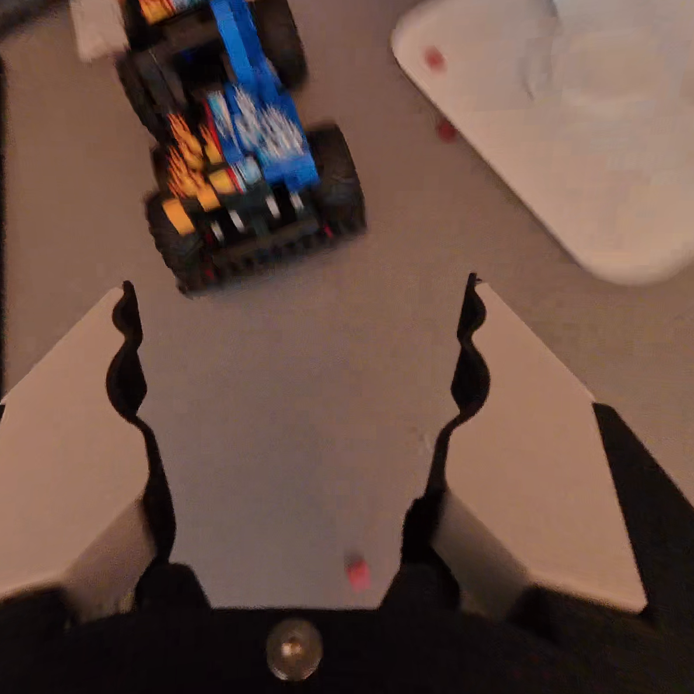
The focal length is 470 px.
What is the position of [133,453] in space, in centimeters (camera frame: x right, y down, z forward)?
(-3.5, 1.7, 7.3)

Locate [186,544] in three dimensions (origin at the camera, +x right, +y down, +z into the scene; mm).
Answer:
(-87, 102, 244)

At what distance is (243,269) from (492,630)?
236mm

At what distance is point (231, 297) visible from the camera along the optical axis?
10.94 inches

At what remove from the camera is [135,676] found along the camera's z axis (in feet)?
0.15

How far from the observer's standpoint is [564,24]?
0.963 feet

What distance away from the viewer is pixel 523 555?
0.07 metres

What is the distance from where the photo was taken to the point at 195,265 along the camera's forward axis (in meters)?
0.25

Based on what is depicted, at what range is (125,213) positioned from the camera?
30.2cm

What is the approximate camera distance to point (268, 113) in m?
0.22

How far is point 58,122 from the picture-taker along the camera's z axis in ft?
1.08

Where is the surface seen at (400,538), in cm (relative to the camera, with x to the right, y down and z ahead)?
(2.2, 9.1, 23.7)

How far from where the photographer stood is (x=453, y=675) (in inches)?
2.00
